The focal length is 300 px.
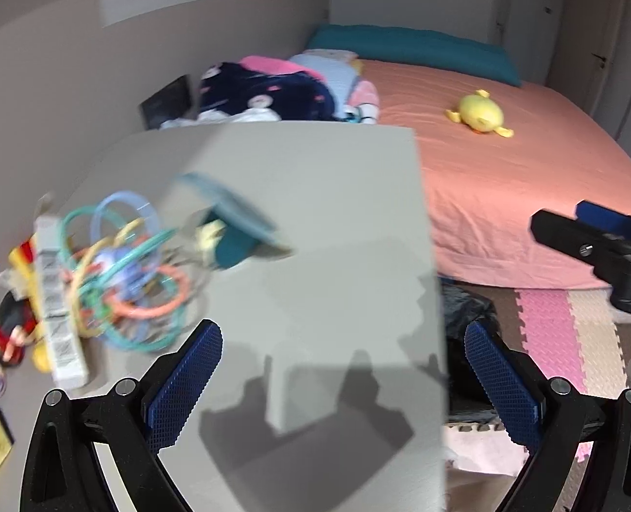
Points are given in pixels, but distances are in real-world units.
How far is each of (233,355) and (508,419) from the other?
0.545 feet

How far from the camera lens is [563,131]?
0.974 metres

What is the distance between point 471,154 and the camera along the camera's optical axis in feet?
2.650

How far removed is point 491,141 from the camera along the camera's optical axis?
2.841 ft

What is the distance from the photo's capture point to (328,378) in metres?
0.176

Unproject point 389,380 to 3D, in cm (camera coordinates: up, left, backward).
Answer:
(-7.9, -4.6, -17.3)

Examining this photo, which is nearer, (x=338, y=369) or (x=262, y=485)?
(x=262, y=485)

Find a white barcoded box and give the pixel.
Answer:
(57, 316)

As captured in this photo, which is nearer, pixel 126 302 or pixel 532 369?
pixel 532 369

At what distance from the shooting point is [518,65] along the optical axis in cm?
205.7

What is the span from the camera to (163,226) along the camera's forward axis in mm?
268

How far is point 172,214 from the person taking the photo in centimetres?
27.9

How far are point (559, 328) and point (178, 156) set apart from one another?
1285mm

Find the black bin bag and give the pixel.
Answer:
[466, 316]

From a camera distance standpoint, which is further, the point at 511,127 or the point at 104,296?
the point at 511,127

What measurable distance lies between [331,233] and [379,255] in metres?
0.045

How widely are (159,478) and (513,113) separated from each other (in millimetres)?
1567

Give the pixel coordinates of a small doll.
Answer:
(8, 334)

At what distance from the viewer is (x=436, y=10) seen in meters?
1.799

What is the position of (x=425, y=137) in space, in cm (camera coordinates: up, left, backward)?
(38.7, -34.9, -86.5)
